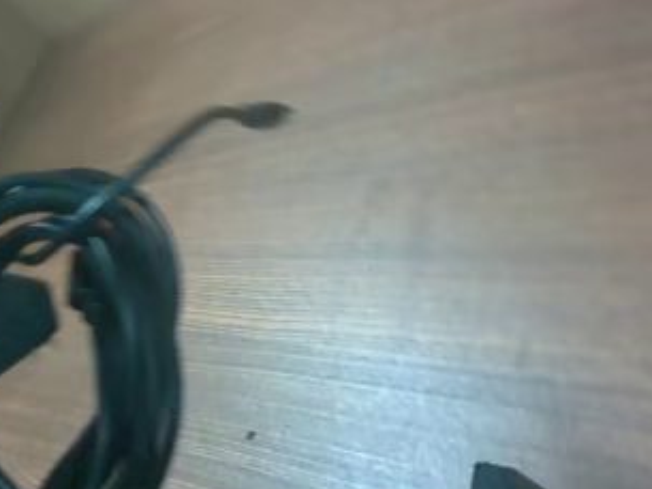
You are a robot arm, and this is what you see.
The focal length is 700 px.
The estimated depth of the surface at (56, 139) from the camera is 27.4 inches.
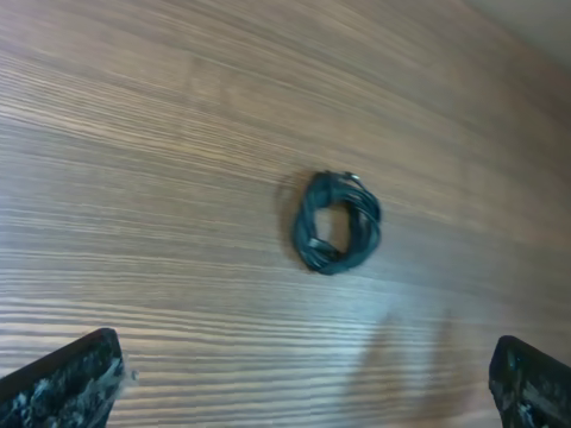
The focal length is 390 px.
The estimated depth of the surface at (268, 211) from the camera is 14.1 inches.
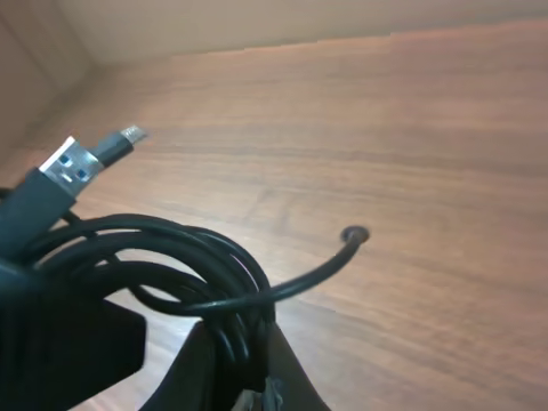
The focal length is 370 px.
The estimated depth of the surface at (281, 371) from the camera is 2.6 inches.
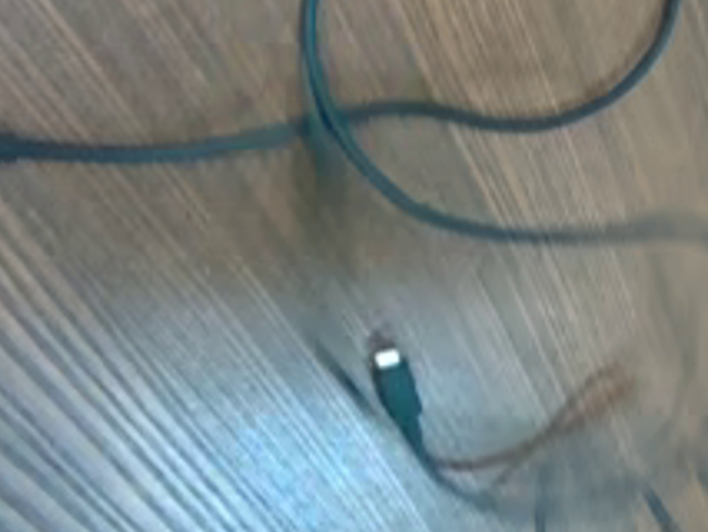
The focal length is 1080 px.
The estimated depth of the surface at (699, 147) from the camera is 16.5 inches.
